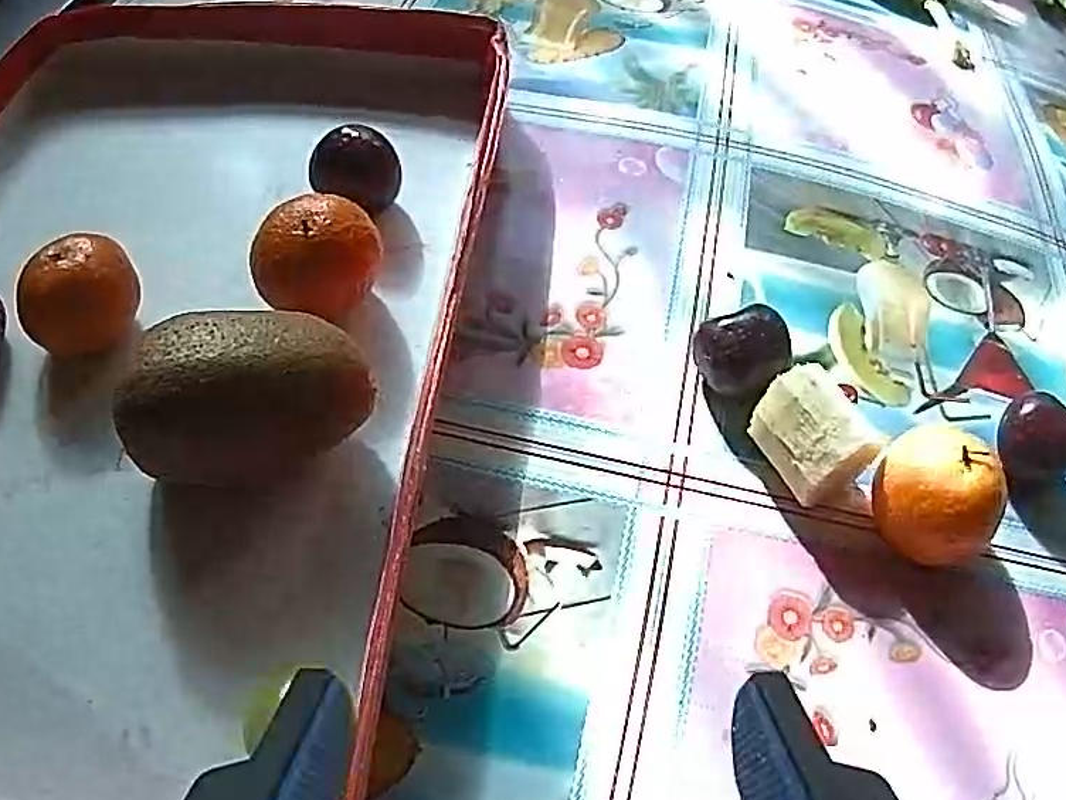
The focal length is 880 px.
Hey, how wide's the kiwi?
=> 3.9 cm.
Teleop here, how wide is the pale fruit chunk near column 807, row 429 so I can set the jaws?
=> 3.3 cm.
Along the viewing direction, how far away is the red-rimmed tray?
=> 18.7 cm.
